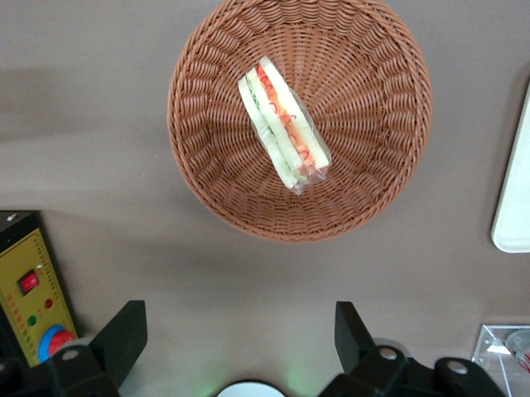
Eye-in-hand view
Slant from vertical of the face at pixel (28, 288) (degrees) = 0
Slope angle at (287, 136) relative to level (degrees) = 45
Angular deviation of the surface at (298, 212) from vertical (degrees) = 31
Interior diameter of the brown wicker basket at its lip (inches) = 11
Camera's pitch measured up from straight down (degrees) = 24
